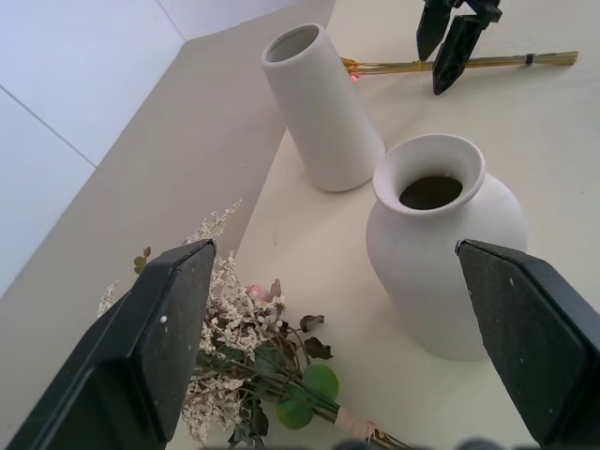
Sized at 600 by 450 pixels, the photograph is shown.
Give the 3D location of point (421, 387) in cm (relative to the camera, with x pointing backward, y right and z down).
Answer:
(-23.6, 7.8, 10.3)

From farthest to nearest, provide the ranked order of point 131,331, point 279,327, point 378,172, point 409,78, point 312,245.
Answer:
point 409,78 → point 312,245 → point 279,327 → point 378,172 → point 131,331

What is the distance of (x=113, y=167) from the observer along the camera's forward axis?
648mm

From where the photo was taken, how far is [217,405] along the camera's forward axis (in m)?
0.23

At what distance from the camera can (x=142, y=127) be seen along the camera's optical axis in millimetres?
700

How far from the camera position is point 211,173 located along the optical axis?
1.616 ft

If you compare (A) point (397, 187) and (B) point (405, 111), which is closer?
(A) point (397, 187)

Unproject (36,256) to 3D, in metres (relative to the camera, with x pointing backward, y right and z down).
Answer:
(-0.577, -0.419, 0.045)

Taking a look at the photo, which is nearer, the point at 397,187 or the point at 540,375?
the point at 540,375

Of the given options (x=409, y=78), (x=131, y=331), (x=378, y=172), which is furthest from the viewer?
(x=409, y=78)

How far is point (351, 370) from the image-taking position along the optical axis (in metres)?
0.26

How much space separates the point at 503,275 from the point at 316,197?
0.30m

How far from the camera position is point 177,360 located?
0.07 meters

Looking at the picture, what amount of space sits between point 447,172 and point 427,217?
3.4 cm

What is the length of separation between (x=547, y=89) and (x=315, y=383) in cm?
32.6

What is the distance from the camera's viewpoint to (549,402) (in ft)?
0.22

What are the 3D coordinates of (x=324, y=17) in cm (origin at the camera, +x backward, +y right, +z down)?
(-62.5, 4.2, -36.1)

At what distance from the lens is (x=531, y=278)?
0.07 metres

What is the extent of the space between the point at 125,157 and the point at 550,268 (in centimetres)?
69.9

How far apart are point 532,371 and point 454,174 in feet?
0.37

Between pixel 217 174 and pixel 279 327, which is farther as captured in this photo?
pixel 217 174

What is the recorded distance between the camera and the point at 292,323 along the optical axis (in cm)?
30.5

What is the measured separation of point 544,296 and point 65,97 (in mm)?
742
